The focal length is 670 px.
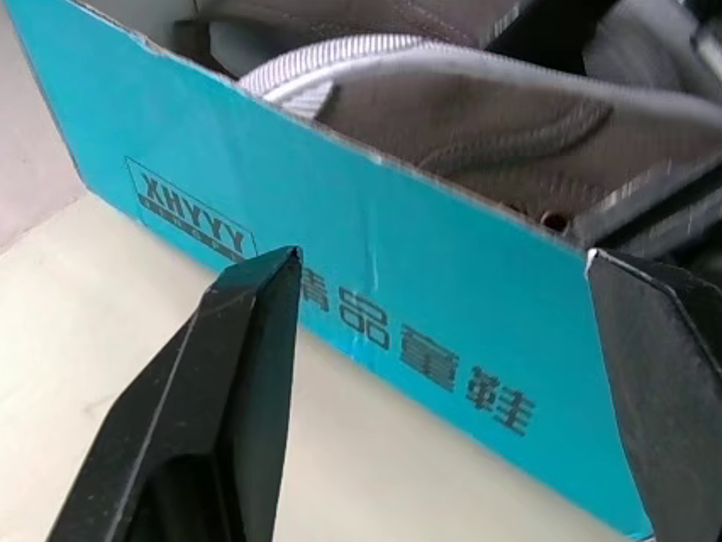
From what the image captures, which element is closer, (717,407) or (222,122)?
(717,407)

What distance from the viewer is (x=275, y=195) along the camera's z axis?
0.172 m

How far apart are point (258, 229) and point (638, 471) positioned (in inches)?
5.14

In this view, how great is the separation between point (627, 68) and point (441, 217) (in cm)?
9.6

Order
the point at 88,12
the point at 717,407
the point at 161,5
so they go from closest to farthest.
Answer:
the point at 717,407 → the point at 88,12 → the point at 161,5

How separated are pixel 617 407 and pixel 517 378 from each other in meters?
0.068

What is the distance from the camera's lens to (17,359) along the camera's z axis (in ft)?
0.763

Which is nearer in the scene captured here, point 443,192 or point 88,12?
point 443,192

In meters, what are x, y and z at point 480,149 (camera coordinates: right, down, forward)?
(0.031, -0.032, 0.174)

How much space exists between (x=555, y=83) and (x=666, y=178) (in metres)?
0.050

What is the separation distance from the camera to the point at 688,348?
0.071 m

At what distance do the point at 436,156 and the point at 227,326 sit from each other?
112mm

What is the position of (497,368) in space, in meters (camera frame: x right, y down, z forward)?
(0.034, 0.024, 0.164)

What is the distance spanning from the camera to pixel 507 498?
206mm

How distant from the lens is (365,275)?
17.3 centimetres

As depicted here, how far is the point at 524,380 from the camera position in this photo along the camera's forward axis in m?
0.161

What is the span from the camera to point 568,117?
0.170 m

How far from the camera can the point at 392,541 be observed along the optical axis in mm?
201

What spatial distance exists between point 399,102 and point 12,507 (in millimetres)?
168

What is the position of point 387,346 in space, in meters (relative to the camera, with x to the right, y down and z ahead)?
(0.007, 0.021, 0.190)

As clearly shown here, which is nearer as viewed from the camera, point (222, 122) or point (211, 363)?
point (211, 363)

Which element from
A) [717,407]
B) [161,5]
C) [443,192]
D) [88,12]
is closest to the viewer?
[717,407]

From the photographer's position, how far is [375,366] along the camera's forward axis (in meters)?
0.203
